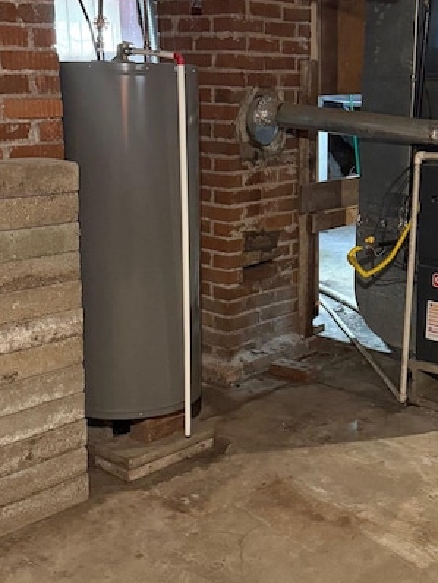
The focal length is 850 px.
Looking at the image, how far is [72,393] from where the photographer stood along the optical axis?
2761mm

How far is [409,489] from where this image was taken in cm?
282

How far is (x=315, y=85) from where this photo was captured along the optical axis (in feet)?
13.2

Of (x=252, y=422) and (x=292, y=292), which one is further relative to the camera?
(x=292, y=292)

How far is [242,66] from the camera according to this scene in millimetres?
3682

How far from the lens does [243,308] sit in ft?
12.8

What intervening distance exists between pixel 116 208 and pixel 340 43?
182 cm

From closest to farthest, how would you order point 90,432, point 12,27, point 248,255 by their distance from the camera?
point 12,27
point 90,432
point 248,255

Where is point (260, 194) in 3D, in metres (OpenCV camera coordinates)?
(0.19, -0.44, 3.87)

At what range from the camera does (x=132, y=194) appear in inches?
112

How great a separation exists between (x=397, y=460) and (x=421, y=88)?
1.63 m

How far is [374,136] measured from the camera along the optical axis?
11.4ft

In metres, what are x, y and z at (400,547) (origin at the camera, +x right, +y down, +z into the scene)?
(0.53, 0.75, 2.50)

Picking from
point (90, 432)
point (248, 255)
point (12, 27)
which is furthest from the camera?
point (248, 255)

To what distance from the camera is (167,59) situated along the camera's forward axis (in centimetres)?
407

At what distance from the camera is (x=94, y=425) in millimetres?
3218

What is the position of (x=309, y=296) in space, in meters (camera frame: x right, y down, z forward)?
(0.45, 0.02, 4.22)

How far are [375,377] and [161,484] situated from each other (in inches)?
51.3

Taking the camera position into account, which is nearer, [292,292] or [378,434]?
[378,434]

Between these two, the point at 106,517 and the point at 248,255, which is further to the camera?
the point at 248,255

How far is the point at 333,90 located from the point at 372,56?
41cm

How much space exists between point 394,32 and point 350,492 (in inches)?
78.9

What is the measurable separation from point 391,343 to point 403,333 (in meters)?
0.26
